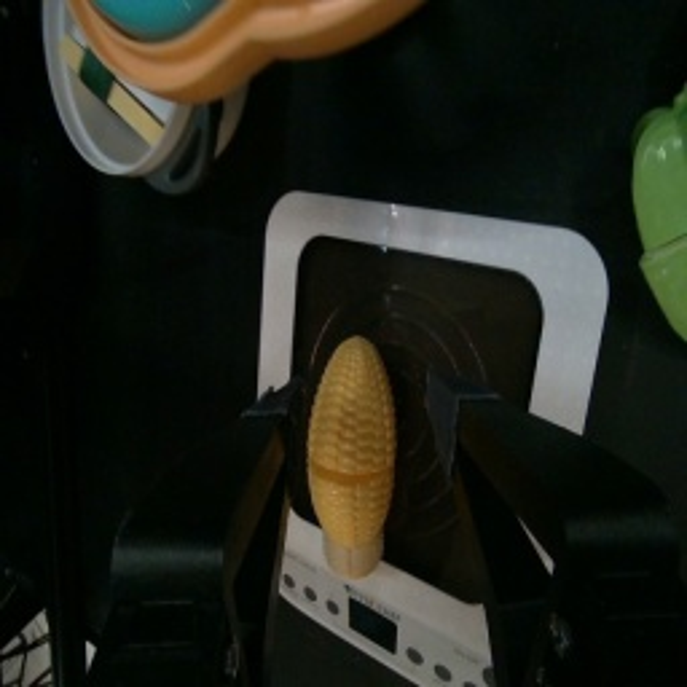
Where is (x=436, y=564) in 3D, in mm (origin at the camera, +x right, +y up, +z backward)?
(43, -80, -200)

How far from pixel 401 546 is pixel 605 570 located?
0.147 metres

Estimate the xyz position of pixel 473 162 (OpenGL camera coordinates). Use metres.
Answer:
(0.054, 0.057, -0.178)

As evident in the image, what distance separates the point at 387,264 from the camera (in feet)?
0.647

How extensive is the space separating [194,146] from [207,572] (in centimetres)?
18.1

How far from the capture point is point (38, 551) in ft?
1.362

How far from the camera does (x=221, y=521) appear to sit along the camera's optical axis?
75 millimetres

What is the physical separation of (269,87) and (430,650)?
0.232 meters

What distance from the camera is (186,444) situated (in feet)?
0.955

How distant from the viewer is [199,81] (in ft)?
0.361

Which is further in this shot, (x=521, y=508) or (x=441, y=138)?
(x=441, y=138)

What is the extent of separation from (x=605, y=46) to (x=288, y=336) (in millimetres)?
166

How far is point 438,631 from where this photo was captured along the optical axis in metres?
0.201

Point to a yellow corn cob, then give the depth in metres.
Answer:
(352, 452), 0.178 metres

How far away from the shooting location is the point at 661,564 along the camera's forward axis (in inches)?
2.79

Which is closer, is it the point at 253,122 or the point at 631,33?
the point at 631,33

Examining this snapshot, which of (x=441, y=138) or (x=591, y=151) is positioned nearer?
(x=591, y=151)

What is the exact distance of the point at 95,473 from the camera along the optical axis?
356 millimetres
